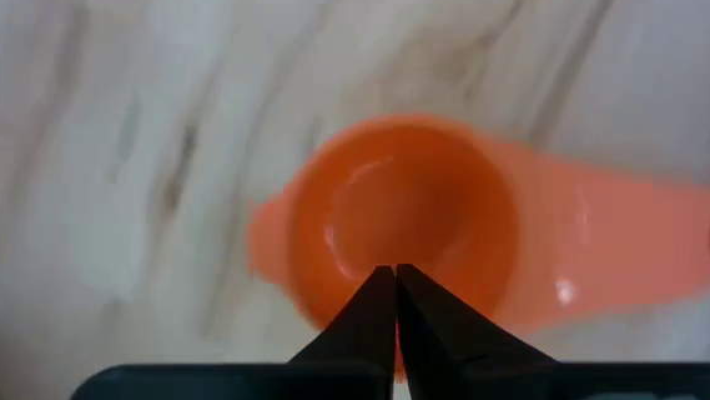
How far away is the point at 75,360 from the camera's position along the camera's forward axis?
0.453ft

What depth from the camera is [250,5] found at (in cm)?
12.1

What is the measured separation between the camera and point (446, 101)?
11.9cm

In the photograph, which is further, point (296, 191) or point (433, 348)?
point (296, 191)

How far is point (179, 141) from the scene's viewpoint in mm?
127

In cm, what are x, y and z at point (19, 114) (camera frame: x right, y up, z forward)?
(-10.9, 2.8, 13.1)

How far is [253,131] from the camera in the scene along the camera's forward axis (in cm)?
12.5

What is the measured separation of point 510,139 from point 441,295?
57mm

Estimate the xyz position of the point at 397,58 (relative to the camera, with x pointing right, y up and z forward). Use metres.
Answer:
(0.012, 0.041, 0.119)

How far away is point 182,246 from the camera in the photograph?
13.0 cm

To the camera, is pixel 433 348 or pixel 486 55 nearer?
pixel 433 348

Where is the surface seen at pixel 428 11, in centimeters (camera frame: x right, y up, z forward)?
(2.1, 5.4, 11.7)

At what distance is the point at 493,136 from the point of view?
11.8cm

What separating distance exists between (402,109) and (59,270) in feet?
0.413

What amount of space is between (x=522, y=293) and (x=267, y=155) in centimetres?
8.7

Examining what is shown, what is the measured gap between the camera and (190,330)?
0.133 meters

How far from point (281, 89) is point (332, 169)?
2.9 cm

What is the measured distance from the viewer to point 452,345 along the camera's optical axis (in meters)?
0.063

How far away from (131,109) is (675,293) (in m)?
0.171

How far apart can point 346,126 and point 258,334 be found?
7.2 centimetres

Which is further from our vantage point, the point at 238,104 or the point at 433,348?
the point at 238,104
